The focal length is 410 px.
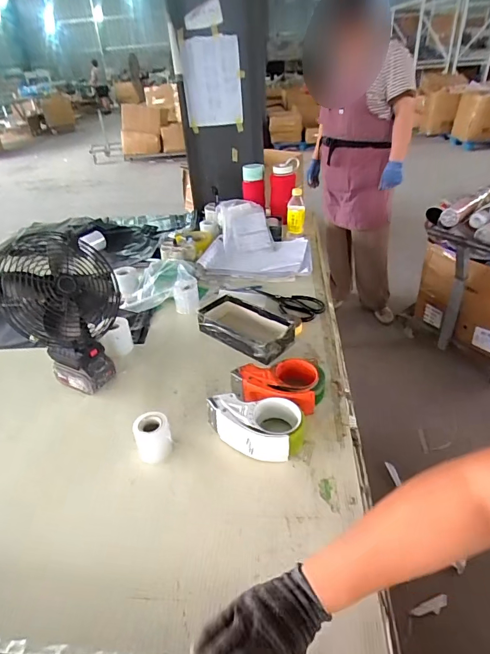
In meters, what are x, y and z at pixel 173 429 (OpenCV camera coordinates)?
(-0.126, 0.181, 0.716)

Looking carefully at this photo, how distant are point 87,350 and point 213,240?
0.652 m

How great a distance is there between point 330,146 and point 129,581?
1.783 m

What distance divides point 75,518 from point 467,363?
1895 millimetres

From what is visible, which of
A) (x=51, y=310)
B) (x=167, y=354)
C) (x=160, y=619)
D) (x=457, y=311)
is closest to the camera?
(x=160, y=619)

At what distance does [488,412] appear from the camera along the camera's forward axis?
6.303ft

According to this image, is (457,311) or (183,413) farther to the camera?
(457,311)

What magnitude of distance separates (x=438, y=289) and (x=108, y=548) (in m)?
1.794

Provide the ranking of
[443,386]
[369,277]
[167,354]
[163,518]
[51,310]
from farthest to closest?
[369,277]
[443,386]
[167,354]
[51,310]
[163,518]

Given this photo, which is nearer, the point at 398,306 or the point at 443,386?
the point at 443,386

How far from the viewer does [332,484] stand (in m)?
0.603

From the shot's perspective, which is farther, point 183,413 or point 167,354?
point 167,354

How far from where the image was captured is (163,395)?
0.781 metres

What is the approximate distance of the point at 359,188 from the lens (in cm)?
194.1

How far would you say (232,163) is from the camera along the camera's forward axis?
1501 millimetres

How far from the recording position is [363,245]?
2208 mm

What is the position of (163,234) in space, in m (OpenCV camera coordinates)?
(-0.269, -0.307, 1.346)

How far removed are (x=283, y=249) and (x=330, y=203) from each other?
3.030 feet

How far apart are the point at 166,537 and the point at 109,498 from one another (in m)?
0.114

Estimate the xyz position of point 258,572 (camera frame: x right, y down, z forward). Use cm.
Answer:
(1.7, 30.8, 51.0)

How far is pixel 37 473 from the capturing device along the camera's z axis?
649 mm

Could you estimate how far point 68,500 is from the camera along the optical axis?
608 millimetres

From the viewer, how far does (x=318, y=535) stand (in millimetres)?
546
